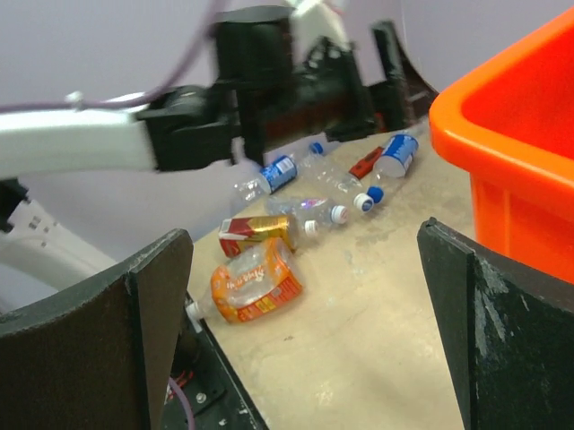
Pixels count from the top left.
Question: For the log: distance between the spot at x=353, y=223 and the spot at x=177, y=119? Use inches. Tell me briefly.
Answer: Best guess: 20.8 inches.

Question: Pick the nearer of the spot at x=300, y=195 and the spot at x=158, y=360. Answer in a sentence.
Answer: The spot at x=158, y=360 is in front.

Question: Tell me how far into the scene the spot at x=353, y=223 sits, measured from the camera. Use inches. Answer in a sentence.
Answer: That's 31.3 inches.

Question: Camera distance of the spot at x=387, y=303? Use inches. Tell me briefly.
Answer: 24.4 inches, roughly.

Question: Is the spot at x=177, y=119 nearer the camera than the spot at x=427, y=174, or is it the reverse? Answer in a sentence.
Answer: Pretty sure it's the spot at x=177, y=119.

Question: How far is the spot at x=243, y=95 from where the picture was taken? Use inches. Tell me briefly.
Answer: Estimated at 13.0 inches.

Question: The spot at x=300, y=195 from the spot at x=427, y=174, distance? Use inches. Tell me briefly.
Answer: ~11.3 inches

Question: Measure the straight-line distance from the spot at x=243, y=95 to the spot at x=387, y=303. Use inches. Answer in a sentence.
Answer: It comes to 16.8 inches.

